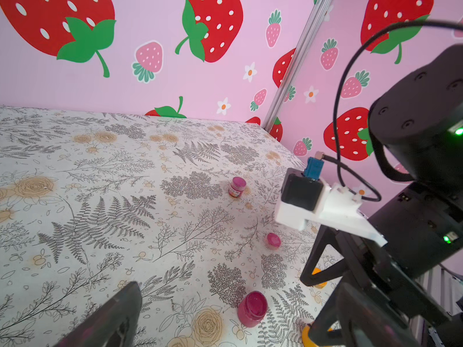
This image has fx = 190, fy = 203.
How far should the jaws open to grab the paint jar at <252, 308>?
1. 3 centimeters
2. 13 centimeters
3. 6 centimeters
1.
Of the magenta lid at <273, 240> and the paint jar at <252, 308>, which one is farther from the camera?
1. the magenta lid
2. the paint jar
1.
